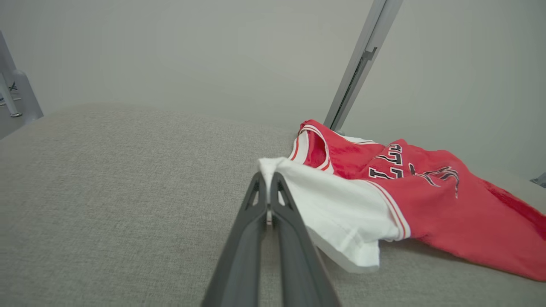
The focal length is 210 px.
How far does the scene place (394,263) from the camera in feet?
0.619

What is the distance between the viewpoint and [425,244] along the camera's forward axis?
216 millimetres

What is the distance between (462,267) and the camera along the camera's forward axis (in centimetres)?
20.1

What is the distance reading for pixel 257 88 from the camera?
2.065ft

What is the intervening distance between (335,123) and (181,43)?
519 millimetres

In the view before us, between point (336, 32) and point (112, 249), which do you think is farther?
point (336, 32)

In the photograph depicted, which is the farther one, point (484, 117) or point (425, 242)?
point (484, 117)

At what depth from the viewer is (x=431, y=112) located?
68.7cm

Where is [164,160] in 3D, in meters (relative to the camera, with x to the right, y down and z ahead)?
(-0.124, -0.003, 0.236)

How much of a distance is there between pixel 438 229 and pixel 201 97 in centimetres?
64.0

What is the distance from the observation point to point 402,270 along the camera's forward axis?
185 millimetres

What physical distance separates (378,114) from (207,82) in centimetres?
55.4

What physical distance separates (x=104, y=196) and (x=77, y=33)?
2.016 feet

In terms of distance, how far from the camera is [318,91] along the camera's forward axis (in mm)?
642

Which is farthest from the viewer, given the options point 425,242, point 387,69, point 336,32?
point 387,69

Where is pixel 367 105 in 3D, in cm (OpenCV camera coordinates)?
(30.3, -18.6, 67.5)

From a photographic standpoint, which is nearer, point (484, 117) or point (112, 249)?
point (112, 249)

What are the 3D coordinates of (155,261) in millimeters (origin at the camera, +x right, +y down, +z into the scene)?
(-86, 72, 149)

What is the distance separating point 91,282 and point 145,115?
250 mm

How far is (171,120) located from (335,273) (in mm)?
297

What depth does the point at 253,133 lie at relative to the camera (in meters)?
0.329

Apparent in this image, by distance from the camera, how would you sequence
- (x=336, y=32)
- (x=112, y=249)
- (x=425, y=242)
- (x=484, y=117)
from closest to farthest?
(x=112, y=249) < (x=425, y=242) < (x=336, y=32) < (x=484, y=117)

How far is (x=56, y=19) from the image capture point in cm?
49.1
